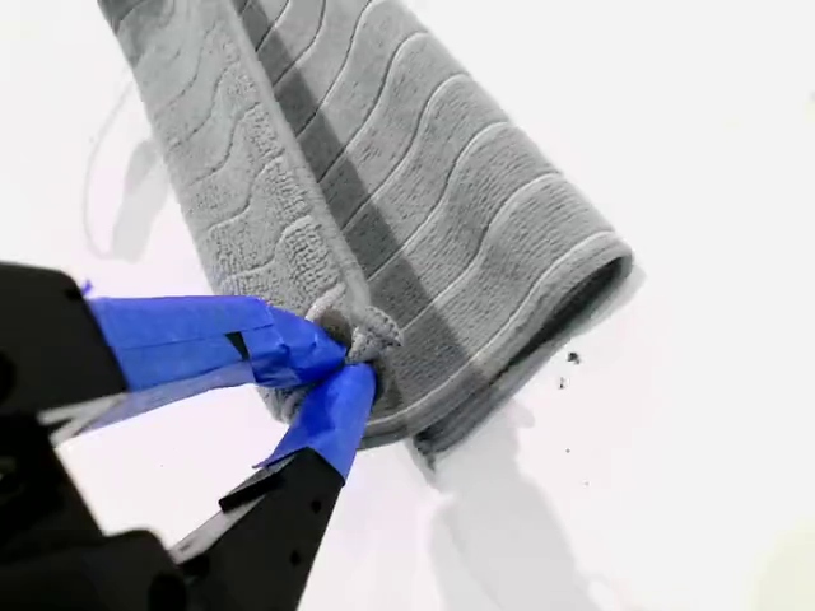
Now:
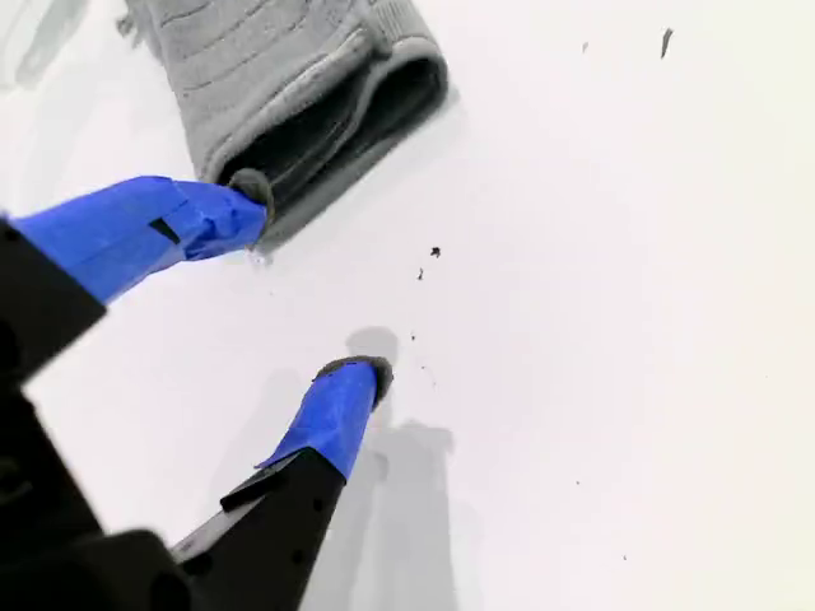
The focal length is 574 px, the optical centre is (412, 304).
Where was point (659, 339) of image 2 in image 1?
out of view
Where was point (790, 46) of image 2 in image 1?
out of view
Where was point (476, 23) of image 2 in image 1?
[537, 63]
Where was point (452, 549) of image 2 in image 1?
out of view
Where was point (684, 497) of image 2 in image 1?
out of view
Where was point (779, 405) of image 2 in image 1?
out of view
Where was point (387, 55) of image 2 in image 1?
moved
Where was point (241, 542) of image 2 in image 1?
on the gripper
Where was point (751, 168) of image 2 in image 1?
out of view
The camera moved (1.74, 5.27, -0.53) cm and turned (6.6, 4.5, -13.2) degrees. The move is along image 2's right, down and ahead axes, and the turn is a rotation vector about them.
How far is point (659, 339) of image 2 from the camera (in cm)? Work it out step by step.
Match in image 1: out of view, so can't triangulate
Estimated depth ≈ 14.6 cm
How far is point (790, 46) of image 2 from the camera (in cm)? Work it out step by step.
Match in image 1: out of view, so can't triangulate
Estimated depth ≈ 15.6 cm
